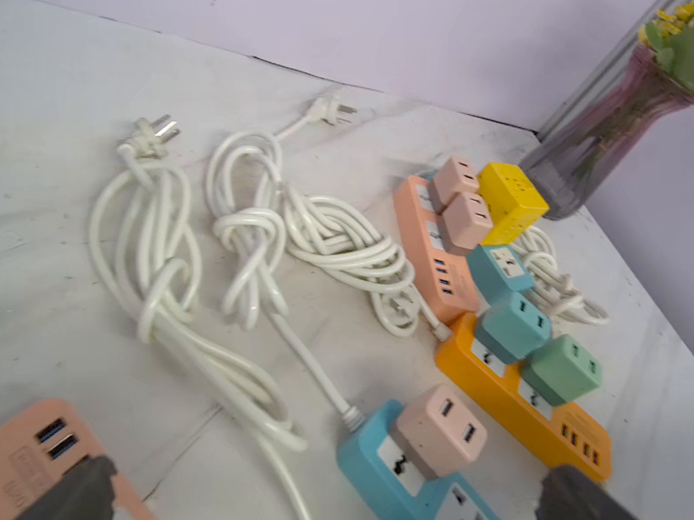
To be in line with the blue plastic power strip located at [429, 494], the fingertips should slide 2.5 inches right.
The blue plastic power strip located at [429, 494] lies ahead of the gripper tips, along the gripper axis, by 4.9 inches.
